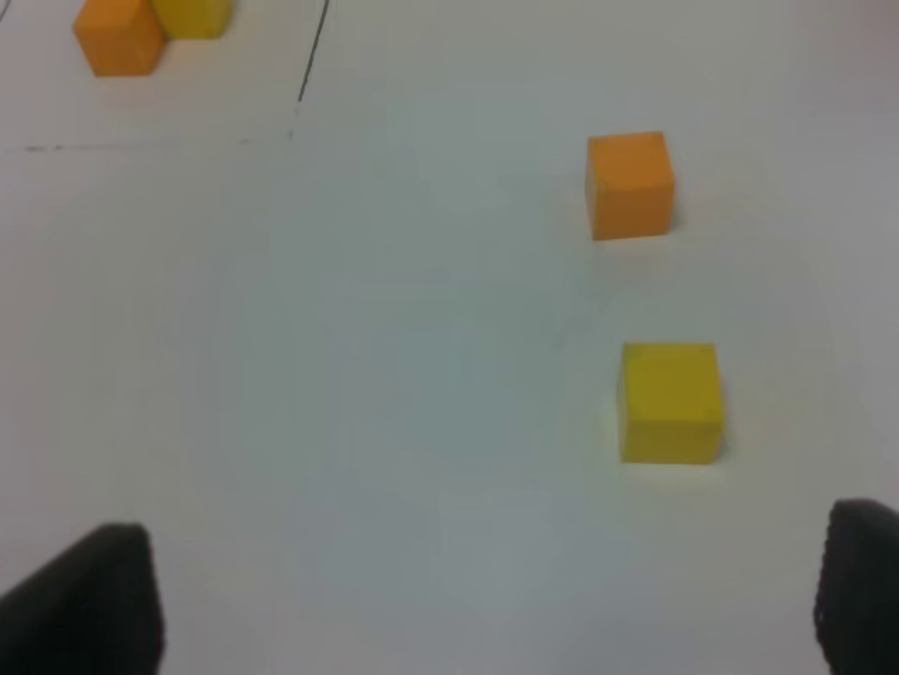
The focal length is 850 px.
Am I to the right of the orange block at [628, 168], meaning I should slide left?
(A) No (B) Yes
A
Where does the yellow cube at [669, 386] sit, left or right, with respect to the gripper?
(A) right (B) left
A
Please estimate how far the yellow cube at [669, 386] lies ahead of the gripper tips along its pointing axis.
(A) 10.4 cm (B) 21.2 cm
B
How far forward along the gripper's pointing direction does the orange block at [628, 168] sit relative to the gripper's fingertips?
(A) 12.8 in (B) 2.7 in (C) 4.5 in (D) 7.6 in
A
